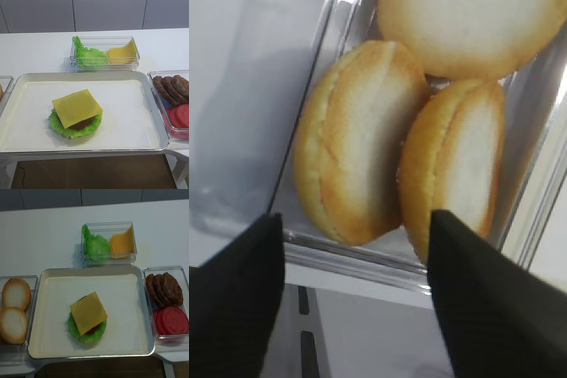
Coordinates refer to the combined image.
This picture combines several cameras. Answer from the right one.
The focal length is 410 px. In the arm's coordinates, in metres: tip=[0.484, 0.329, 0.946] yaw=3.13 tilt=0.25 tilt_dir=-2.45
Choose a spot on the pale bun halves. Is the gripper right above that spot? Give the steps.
Pale bun halves: at (360, 151)
Where the gripper would land: (332, 209)
Offset right in the image ≈ 0.014 m
Offset up in the image ≈ 0.021 m
Image right, in the arm's axes = (cos(yaw), sin(yaw)) = (cos(3.13), sin(3.13)) = (-1.000, 0.012)
Image up, in the arm's axes = (-sin(yaw), cos(yaw)) = (-0.012, -1.000)
Move = offset right × image right + offset up × image up = 0.014 × (-1.000, 0.012) + 0.021 × (-0.012, -1.000) = (-0.014, -0.021) m
Goal = tip + move = (0.484, 0.329) + (-0.014, -0.021) = (0.470, 0.308) m
Distance to move = √((-0.014)² + (-0.021)²) = 0.025 m
Lined up (within 0.02 m)? 0.025 ≥ 0.02, so no
